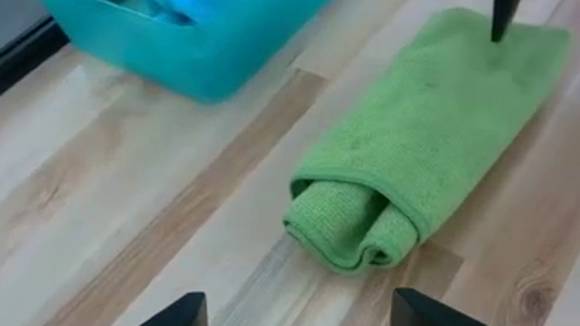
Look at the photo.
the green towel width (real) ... 0.079 m
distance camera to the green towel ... 0.237 m
